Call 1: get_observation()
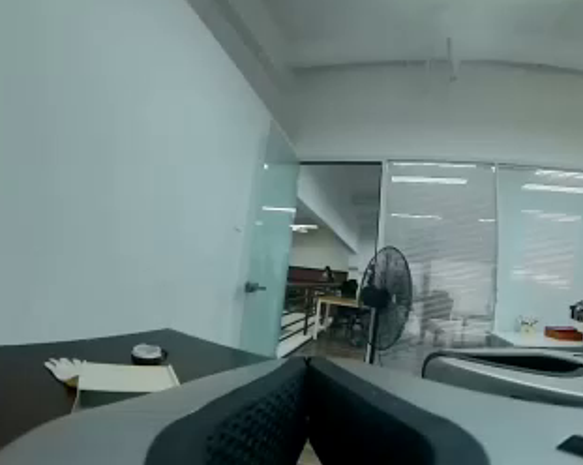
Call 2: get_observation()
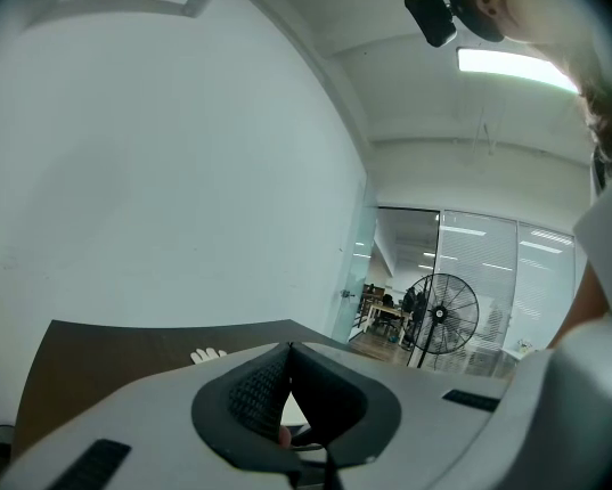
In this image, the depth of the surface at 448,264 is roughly 2.1 m.
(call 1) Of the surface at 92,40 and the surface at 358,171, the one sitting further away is the surface at 358,171.
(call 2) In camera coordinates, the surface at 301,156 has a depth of 1.1 m.
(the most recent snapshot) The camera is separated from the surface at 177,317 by 0.5 m.
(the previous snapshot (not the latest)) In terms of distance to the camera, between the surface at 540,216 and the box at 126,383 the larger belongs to the surface at 540,216.
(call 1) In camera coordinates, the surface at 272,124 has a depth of 2.6 m.
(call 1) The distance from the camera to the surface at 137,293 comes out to 1.3 m.
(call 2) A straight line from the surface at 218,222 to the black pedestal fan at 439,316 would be 2.2 m long.
